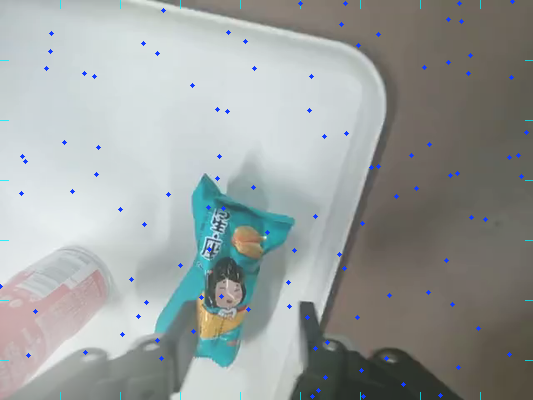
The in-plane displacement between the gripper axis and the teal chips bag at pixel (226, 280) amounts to 1.3 centimetres left and 1.2 centimetres up.
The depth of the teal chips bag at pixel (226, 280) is 16.7 centimetres.
